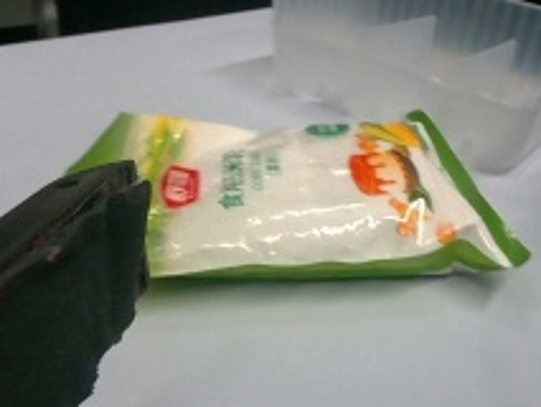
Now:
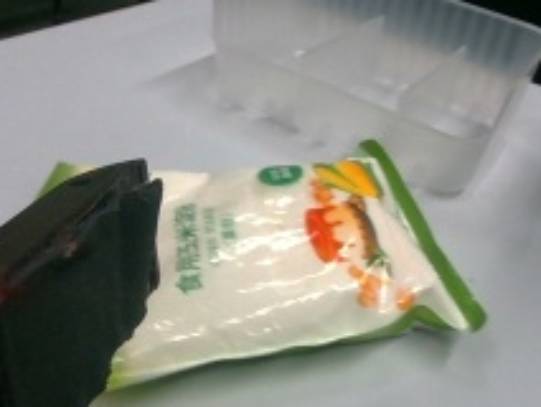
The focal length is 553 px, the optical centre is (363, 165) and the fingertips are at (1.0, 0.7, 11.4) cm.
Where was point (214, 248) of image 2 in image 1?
[258, 176]
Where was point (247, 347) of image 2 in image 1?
[283, 259]
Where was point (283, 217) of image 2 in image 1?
[327, 159]
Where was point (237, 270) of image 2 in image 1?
[278, 195]
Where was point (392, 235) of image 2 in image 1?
[435, 179]
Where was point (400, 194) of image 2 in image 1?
[443, 154]
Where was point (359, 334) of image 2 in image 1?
[397, 258]
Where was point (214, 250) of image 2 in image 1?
[258, 178]
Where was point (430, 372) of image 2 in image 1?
[470, 312]
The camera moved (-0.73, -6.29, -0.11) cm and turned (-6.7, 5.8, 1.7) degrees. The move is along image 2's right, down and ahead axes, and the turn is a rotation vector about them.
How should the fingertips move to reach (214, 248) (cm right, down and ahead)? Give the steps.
Match in image 1: (258, 176)
Lens distortion: small
Corrected for the turn = (258, 176) rotated by (6.7, -5.8, -1.7) degrees = (197, 115)
Parallax in y = 115 - 248 = -133 px
Pixels from centre = 115 - 165 = -50 px
Depth = (focal length * move down - pixels from centre * move ahead) / parallax = (553 * (-6.29) - (-50) * (-0.11)) / (-133) = (-3478.37 - 5.5) / (-133) = -3483.87 / (-133) = 26.2 cm
Right of the camera = (x - centre x) * depth / focal length = (214 - 363) * 26.2 / 553 = -7.1 cm
Down from the camera = (y - centre y) * depth / focal length = (248 - 165) * 26.2 / 553 = 3.9 cm
Offset = (right, down, depth) - fingertips = (-7.1, 3.9, 26.2) - (1.0, 0.7, 11.4) = (-8.1, 3.2, 14.8) cm
If I closed now, would that point be between the fingertips? no
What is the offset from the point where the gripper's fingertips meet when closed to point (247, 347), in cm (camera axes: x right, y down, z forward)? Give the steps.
Match in image 1: (283, 259)
Lens distortion: small
Corrected for the turn = (283, 259) rotated by (6.7, -5.8, -1.7) degrees = (228, 198)
Parallax in y = 198 - 347 = -149 px
Pixels from centre = 198 - 165 = 33 px
Depth = (focal length * move down - pixels from centre * move ahead) / parallax = (553 * (-6.29) - 33 * (-0.11)) / (-149) = (-3478.37 - (-3.63)) / (-149) = -3474.74 / (-149) = 23.3 cm
Right of the camera = (x - centre x) * depth / focal length = (247 - 363) * 23.3 / 553 = -4.9 cm
Down from the camera = (y - centre y) * depth / focal length = (347 - 165) * 23.3 / 553 = 7.7 cm
Offset = (right, down, depth) - fingertips = (-4.9, 7.7, 23.3) - (1.0, 0.7, 11.4) = (-5.9, 7.0, 11.9) cm
If I closed now, would that point be between the fingertips? no
